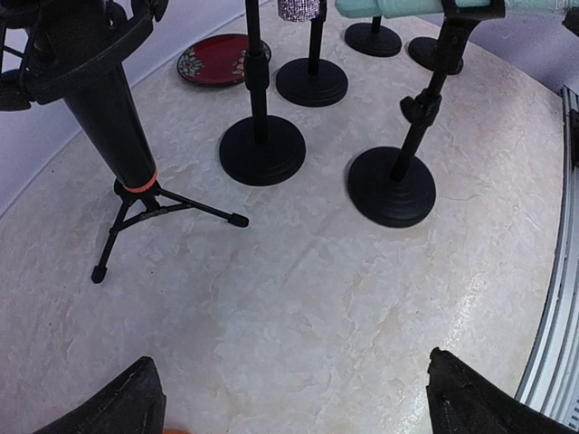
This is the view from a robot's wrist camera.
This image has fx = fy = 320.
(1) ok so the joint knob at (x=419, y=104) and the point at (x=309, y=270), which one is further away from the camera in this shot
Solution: The point at (x=309, y=270)
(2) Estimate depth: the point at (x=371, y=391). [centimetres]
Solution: Around 27.2 centimetres
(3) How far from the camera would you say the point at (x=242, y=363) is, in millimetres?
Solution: Around 285 millimetres
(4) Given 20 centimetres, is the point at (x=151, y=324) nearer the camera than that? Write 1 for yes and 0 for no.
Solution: 0
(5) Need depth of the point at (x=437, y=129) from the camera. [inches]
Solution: Around 17.1 inches
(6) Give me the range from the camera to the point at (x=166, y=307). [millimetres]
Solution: Around 309 millimetres
